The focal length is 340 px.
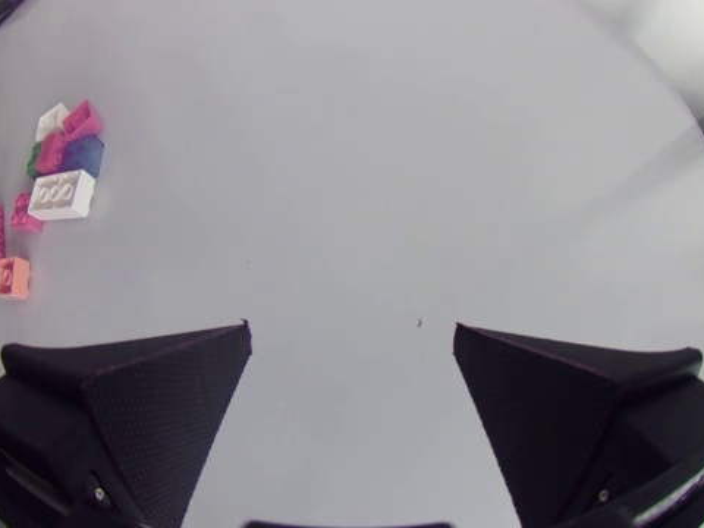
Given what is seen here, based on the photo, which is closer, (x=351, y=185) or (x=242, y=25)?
(x=351, y=185)

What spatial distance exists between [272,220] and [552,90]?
0.937ft

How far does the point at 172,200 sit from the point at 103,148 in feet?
0.310

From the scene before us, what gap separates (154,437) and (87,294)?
19.1 cm

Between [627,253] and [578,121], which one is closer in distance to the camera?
[627,253]

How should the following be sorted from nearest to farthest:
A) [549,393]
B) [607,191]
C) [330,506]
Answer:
[549,393], [330,506], [607,191]

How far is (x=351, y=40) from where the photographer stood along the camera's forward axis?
24.3 centimetres

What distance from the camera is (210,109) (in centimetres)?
21.9

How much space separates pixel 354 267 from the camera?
198 mm

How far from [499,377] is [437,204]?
14.8 cm

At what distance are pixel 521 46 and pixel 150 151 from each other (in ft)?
1.195

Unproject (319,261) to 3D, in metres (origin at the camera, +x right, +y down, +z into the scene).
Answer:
(-0.020, -0.001, 0.198)

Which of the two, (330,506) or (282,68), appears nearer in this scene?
(330,506)

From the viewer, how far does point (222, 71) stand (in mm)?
228

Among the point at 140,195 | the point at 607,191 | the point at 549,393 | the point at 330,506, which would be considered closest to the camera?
the point at 549,393

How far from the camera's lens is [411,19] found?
0.257 m

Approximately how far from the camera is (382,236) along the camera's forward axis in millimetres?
204

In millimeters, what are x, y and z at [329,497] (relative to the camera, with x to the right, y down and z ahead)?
(-14, 142, 166)

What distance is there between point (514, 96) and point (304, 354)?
0.266 metres

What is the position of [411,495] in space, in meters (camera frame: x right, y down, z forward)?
(0.036, 0.144, 0.169)

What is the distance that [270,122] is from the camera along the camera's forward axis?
218mm

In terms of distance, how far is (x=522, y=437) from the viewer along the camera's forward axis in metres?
0.069

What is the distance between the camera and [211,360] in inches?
3.37
